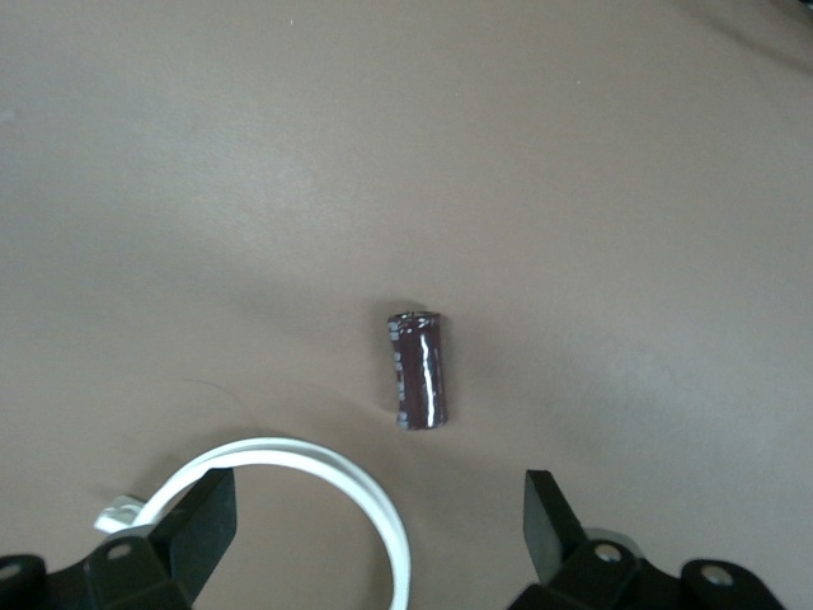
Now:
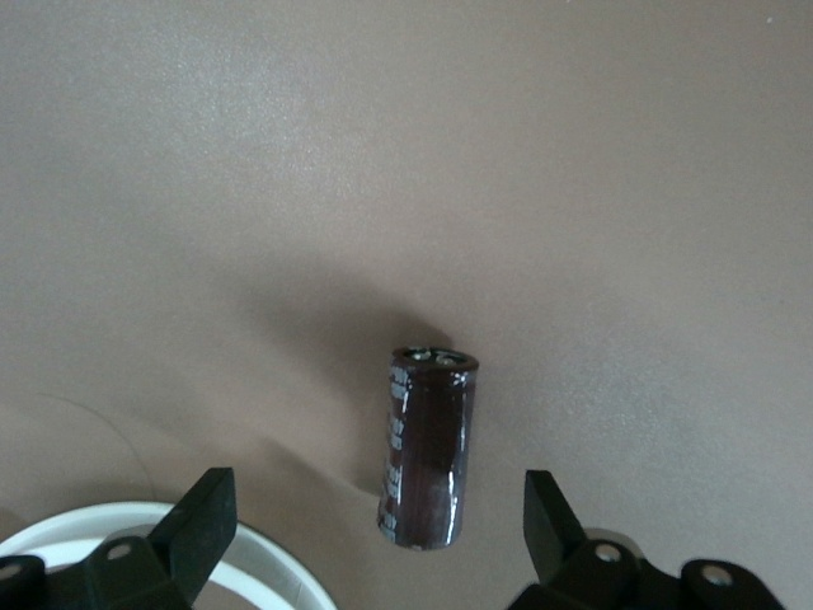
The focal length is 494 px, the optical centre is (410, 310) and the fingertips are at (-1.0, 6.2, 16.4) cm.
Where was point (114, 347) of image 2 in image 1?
[225, 344]
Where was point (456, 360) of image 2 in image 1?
[426, 313]
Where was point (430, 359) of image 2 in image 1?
[411, 316]
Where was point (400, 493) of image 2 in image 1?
[405, 396]
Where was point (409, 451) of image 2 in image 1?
[406, 370]
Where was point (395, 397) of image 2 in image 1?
[393, 340]
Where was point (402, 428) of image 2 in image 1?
[399, 357]
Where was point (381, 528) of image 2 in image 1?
[398, 424]
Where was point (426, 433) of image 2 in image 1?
[413, 357]
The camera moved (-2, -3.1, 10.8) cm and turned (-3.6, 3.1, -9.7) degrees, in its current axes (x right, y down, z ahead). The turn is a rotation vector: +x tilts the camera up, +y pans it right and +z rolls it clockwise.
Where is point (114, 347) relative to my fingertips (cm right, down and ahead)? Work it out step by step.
In image 1: (225, 344)
Lens distortion: small
With the camera's turn undone = (225, 344) rotated by (3.6, -3.1, 9.7) degrees = (194, 279)
Disparity in x = 194 - 114 = 80 px
Pixels from centre = 194 - 410 = -216 px
Depth = (focal length * move right - pixels from centre * move ahead) / disparity = (494 * (-2) - (-216) * 10.8) / 80 = (-988 - (-2332.8)) / 80 = 1344.8 / 80 = 16.8 cm
Right of the camera = (x - centre x) * depth / focal length = (114 - 410) * 16.8 / 494 = -10.1 cm
Down from the camera = (y - centre y) * depth / focal length = (347 - 310) * 16.8 / 494 = 1.3 cm
Offset = (right, down, depth) - fingertips = (-10.1, 1.3, 16.8) - (-1.0, 6.2, 16.4) = (-9.1, -4.9, 0.4) cm
Is that point where the fingertips would close? no
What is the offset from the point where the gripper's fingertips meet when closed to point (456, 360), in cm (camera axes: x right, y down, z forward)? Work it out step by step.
In image 1: (426, 313)
Lens distortion: small
With the camera's turn undone = (426, 313) rotated by (3.6, -3.1, 9.7) degrees = (401, 282)
Disparity in y = 282 - 360 = -78 px
Pixels from centre = 282 - 310 = -28 px
Depth = (focal length * move down - pixels from centre * move ahead) / disparity = (494 * (-3.1) - (-28) * 10.8) / (-78) = (-1531.4 - (-302.4)) / (-78) = -1229 / (-78) = 15.8 cm
Right of the camera = (x - centre x) * depth / focal length = (456 - 410) * 15.8 / 494 = 1.5 cm
Down from the camera = (y - centre y) * depth / focal length = (360 - 310) * 15.8 / 494 = 1.6 cm
Offset = (right, down, depth) - fingertips = (1.5, 1.6, 15.8) - (-1.0, 6.2, 16.4) = (2.5, -4.6, -0.6) cm
Is that point where the fingertips would close? no
